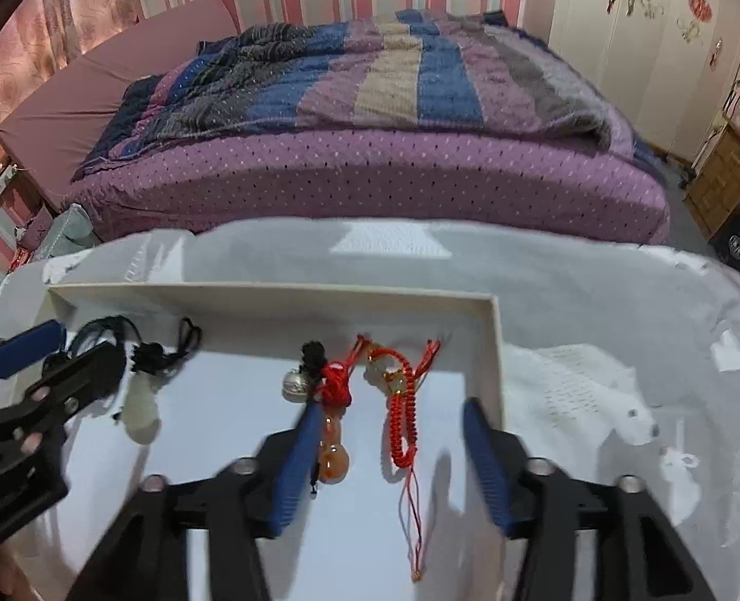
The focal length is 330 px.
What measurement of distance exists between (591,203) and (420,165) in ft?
1.488

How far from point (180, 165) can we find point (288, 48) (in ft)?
2.429

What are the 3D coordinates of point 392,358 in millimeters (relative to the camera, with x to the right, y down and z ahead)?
(10, 26, 146)

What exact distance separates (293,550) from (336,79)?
1084 mm

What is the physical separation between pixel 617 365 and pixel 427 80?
94.0cm

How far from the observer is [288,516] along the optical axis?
6.8 centimetres

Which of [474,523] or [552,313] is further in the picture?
[552,313]

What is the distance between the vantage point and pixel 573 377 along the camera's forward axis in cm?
14.2

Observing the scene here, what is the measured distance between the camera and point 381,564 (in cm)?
10.8

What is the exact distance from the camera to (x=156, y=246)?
208 millimetres

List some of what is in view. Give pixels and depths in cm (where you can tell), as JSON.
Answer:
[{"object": "red braided bracelet", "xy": [405, 410]}, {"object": "orange gourd pendant", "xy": [334, 450], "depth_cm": 13.1}, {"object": "white cloth-covered table", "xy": [600, 395], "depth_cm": 13.5}, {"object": "small silver bell", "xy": [294, 387], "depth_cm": 15.1}, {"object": "tray", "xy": [284, 292], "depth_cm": 14.5}]

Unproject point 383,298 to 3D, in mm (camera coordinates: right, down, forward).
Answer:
(6, -1, 141)

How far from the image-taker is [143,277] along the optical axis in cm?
19.7

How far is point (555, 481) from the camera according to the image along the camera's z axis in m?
0.063

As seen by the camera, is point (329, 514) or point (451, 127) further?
point (451, 127)

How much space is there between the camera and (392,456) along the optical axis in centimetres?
13.0

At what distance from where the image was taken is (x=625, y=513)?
45 mm
